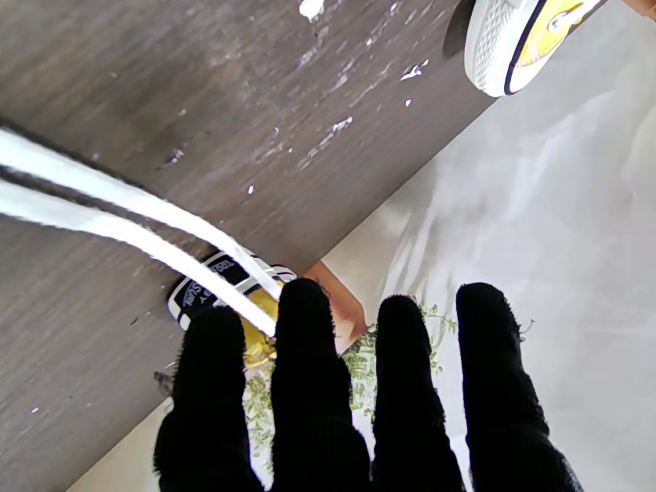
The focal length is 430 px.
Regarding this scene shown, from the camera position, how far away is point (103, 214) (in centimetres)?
15.3

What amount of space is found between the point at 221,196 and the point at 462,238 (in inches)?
16.37

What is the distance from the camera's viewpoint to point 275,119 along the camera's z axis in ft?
0.632

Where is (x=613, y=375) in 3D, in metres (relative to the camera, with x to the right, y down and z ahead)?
(0.375, 0.171, 0.520)

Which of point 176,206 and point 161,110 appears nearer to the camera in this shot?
point 161,110

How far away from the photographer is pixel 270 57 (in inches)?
6.05

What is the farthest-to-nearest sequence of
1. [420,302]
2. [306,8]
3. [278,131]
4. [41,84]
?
[420,302], [278,131], [306,8], [41,84]

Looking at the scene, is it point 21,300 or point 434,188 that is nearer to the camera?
point 21,300

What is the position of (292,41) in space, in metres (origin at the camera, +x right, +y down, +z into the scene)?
(-0.012, -0.073, 0.155)

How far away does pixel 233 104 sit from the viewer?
0.528 ft

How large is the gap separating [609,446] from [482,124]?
45.7 cm

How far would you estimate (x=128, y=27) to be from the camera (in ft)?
0.344

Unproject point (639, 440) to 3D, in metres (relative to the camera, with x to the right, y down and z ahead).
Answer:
(0.404, 0.253, 0.506)

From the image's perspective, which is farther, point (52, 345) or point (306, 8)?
point (52, 345)

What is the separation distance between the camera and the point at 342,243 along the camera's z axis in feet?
1.865

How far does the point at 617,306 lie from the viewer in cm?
52.8

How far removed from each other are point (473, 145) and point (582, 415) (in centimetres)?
38.6

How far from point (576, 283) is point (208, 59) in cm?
55.7

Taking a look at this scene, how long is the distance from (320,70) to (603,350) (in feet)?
1.782

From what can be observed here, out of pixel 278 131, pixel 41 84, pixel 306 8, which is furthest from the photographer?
pixel 278 131

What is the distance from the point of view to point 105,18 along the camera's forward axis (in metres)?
0.099

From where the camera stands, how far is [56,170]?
12.3cm

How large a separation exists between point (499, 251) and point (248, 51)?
19.36 inches
